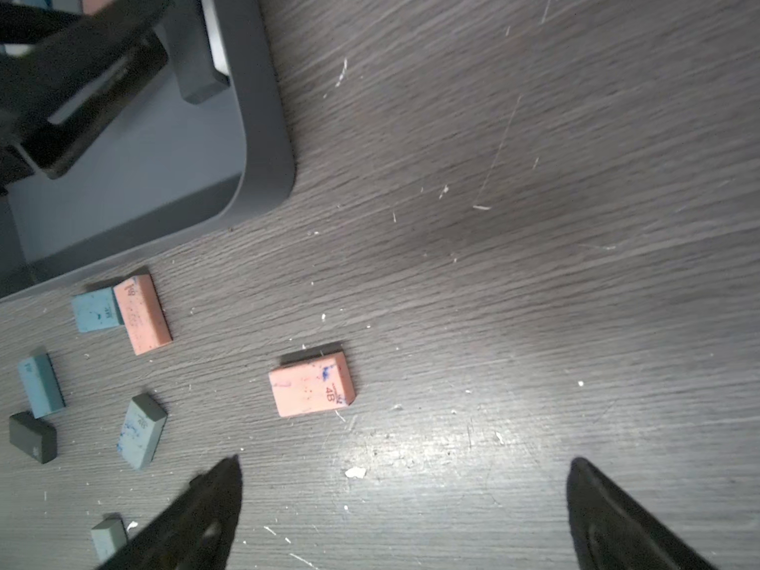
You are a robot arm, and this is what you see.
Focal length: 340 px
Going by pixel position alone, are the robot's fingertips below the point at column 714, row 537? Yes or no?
no
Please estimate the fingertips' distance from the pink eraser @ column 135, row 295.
8.7 inches
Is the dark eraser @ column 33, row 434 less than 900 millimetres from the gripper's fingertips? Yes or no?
yes
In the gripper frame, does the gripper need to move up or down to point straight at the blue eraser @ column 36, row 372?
down
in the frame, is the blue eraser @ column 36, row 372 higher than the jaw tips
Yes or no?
yes
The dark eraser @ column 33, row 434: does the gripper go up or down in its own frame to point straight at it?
down
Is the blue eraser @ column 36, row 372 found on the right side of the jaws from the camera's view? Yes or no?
no
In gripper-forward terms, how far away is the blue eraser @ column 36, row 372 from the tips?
5.8 inches
